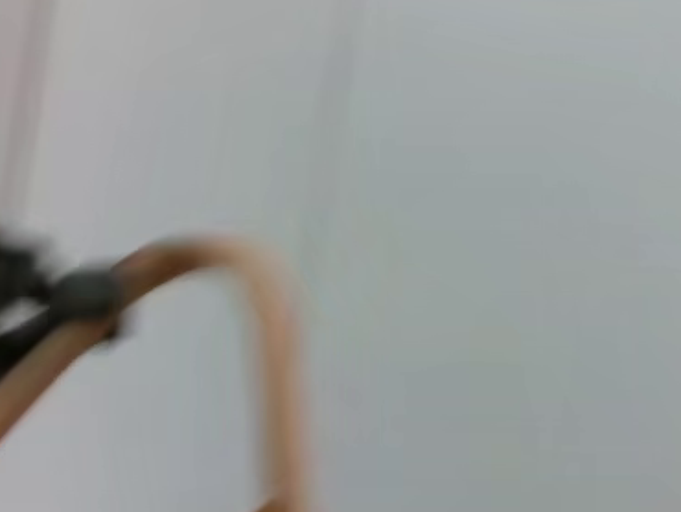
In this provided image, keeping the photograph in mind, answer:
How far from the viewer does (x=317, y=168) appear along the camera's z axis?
2.133ft

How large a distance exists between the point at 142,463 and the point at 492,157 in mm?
321

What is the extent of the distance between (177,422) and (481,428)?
0.240 metres

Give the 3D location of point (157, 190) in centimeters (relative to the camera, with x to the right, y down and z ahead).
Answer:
(-12.5, -4.5, 75.6)

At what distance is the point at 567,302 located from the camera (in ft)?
1.700

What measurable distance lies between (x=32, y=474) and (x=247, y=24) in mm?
364

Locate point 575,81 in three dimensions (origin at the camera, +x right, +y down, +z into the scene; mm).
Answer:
(110, -81, 533)

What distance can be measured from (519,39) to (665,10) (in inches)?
3.20

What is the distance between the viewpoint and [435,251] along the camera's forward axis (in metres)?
0.580

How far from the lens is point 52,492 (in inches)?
31.08

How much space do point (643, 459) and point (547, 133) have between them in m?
0.160

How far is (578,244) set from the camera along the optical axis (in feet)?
1.698

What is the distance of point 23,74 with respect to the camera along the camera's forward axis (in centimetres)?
87.6

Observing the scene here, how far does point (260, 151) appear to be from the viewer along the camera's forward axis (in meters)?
0.687

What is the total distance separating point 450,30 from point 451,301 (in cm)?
14.4

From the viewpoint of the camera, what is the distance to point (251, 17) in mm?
710

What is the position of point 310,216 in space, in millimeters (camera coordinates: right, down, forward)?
(-18, -23, 649)

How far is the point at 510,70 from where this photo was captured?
56.2 centimetres
